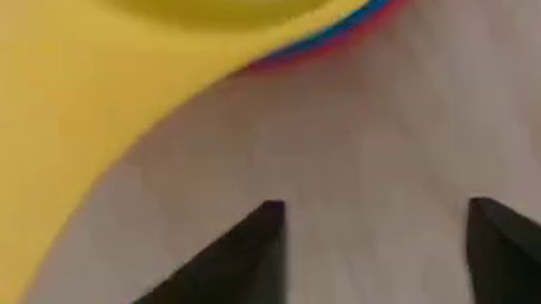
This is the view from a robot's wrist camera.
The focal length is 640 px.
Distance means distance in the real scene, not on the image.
What is the distance between pixel [151, 208] and pixel [344, 281], measured point to point? Tell me briefly.
About 52 mm apart.
How far back from the lens is pixel [463, 177]? Answer in a sentence.
I'd estimate 150 mm.
Compute the depth of pixel [75, 134] in camera coordinates. Answer in a sentence.
That's 101 mm.
What's the camera's distance to pixel [300, 130]? Answer in a sentence.
I'd estimate 157 mm.
I need to know which of pixel [344, 281] and pixel [242, 248] is farther from the camera. Answer in a sentence.
My answer is pixel [344, 281].
